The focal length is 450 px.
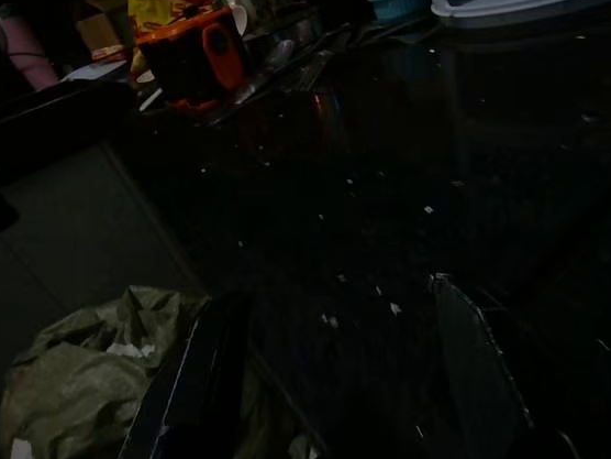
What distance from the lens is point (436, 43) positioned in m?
0.429

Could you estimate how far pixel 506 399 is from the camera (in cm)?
6.8

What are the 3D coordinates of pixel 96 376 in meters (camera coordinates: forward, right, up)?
(0.748, -0.350, -0.246)

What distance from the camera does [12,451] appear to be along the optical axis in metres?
0.736

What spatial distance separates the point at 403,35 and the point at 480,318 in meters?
0.459

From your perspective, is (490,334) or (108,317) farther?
(108,317)

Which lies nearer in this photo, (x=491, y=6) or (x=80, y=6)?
(x=491, y=6)

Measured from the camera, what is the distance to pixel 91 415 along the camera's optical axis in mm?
717

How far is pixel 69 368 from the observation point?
0.771 meters

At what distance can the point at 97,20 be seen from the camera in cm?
91.1

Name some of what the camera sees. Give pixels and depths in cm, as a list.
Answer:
- greenish bag (84,381): 74.8 cm

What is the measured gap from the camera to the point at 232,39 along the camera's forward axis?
0.487 m

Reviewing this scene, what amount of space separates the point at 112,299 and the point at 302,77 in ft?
2.539

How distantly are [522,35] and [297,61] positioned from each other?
0.237 m

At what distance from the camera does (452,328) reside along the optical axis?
93mm

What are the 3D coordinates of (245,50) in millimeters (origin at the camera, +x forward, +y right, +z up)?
(505, -68, 204)

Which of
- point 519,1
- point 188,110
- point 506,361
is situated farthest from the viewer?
point 188,110

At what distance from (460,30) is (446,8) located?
0.027 metres
